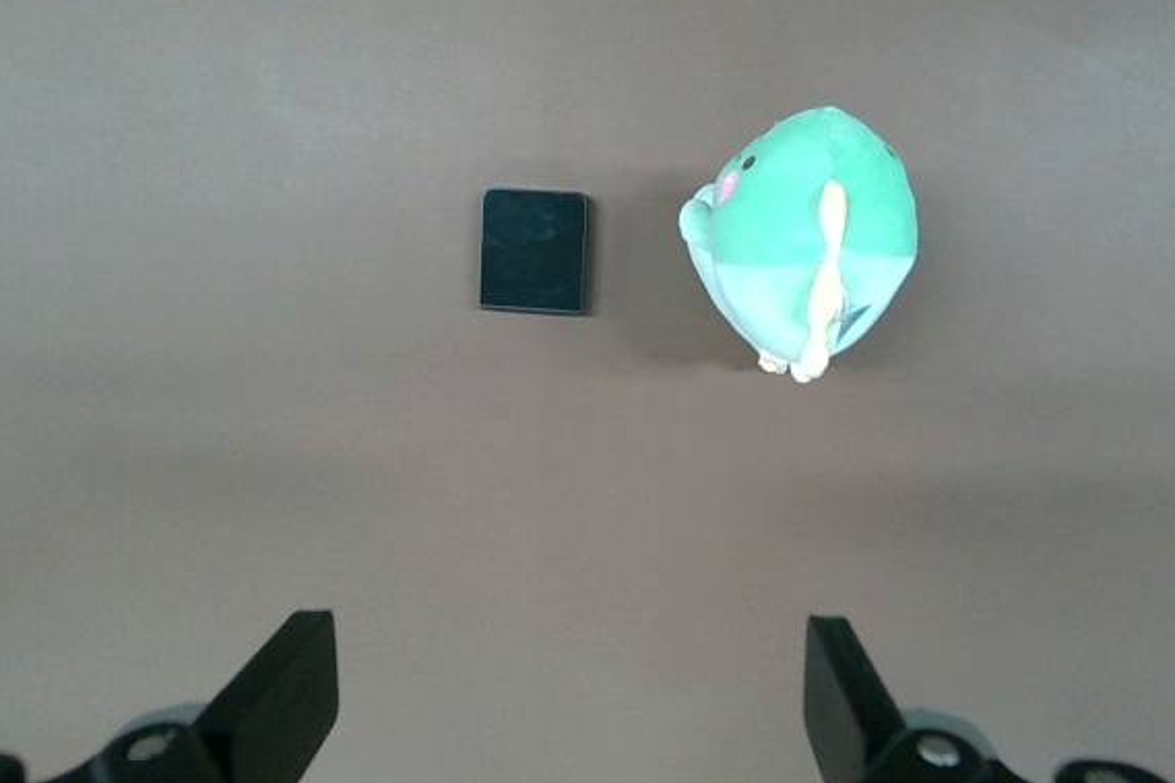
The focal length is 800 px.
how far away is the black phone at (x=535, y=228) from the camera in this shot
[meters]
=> 0.552
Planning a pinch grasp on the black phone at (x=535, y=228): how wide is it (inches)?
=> 2.9
